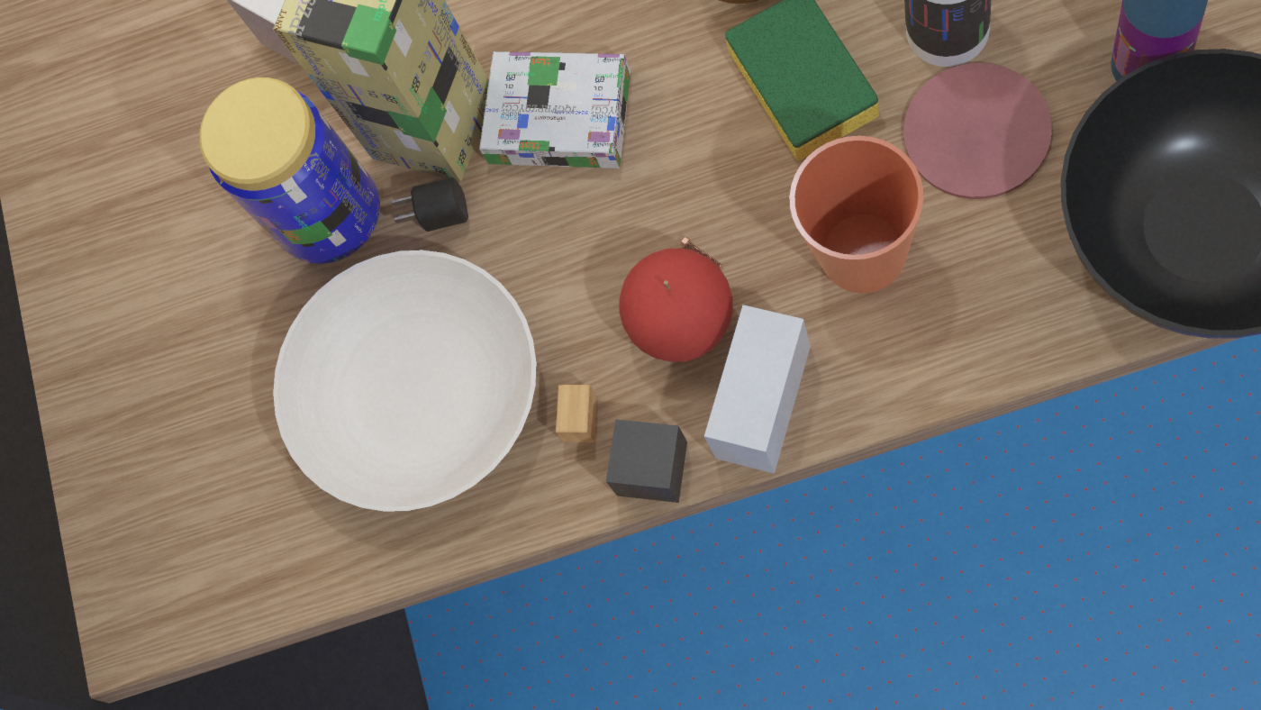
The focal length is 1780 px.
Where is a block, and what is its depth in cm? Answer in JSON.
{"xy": [647, 460], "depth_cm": 109.2}
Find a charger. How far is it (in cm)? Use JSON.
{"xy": [435, 204], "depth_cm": 117.6}
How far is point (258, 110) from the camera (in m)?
1.093
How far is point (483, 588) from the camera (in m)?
2.033
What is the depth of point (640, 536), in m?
2.020
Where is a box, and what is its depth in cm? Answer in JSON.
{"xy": [556, 109], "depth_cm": 118.7}
